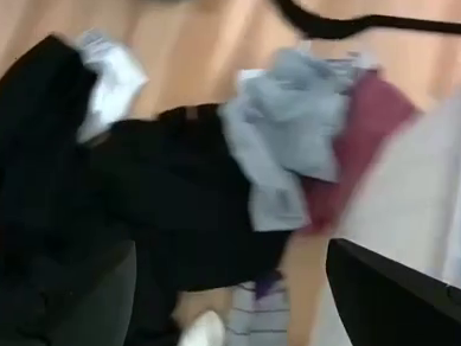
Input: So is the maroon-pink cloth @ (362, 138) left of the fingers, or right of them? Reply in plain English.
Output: For alignment with the maroon-pink cloth @ (362, 138), the direction of travel is right.
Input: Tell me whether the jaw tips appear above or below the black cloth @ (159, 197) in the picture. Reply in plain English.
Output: The jaw tips appear below the black cloth @ (159, 197) in the picture.
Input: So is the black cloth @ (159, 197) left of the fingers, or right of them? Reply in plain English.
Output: For alignment with the black cloth @ (159, 197), the direction of travel is left.
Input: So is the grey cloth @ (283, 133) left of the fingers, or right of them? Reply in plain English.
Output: For alignment with the grey cloth @ (283, 133), the direction of travel is right.
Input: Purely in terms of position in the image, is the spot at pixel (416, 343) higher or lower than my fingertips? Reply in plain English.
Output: In the image, the spot at pixel (416, 343) appears lower than the fingertips.
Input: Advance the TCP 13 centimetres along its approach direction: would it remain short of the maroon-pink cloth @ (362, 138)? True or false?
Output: true
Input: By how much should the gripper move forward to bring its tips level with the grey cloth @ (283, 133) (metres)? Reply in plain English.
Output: In the pointing direction, the distance still to close between the jaws and the grey cloth @ (283, 133) is 0.250 metres.
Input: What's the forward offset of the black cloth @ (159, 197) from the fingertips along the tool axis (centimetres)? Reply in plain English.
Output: The gripper's remaining advance to be level with the black cloth @ (159, 197) is 22.1 centimetres.
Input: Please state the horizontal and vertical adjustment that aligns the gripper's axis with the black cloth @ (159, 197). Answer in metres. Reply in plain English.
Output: To center the black cloth @ (159, 197) on the tool axis, the gripper moves 0.051 metres left and 0.063 metres down.
